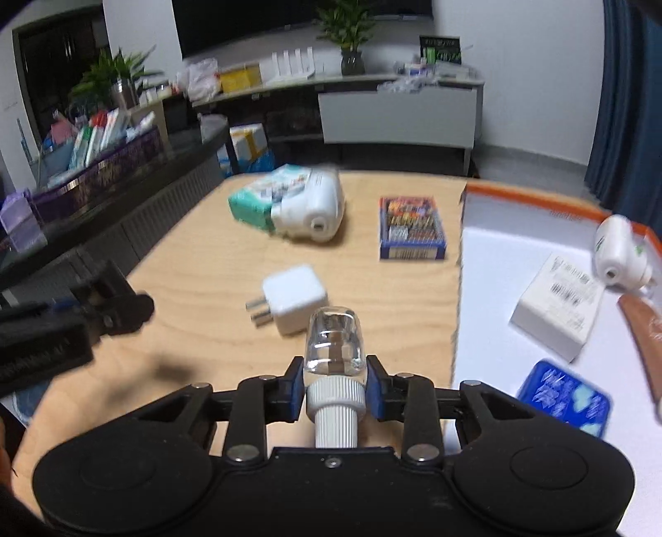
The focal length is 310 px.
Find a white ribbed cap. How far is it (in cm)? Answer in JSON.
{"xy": [336, 397], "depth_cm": 10.9}
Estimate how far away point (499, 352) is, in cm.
18.7
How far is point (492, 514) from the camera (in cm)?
3.5
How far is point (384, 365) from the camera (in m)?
0.197
